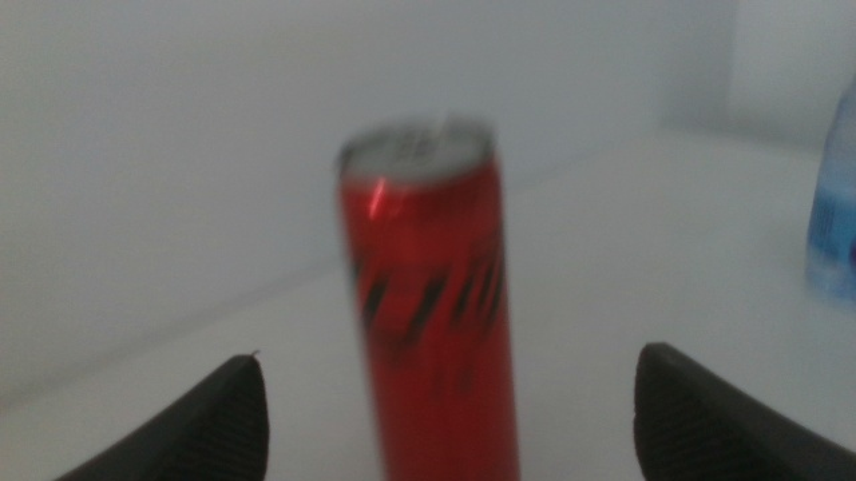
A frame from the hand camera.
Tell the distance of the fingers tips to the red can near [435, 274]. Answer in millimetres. 81 millimetres
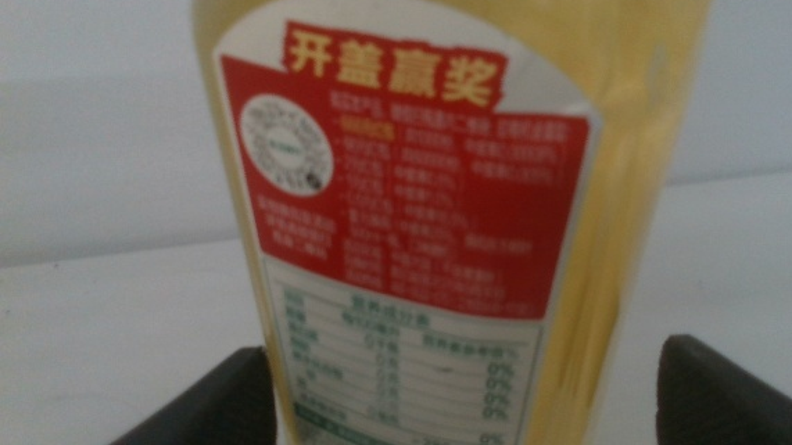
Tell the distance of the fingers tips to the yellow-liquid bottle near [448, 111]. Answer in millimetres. 61 millimetres
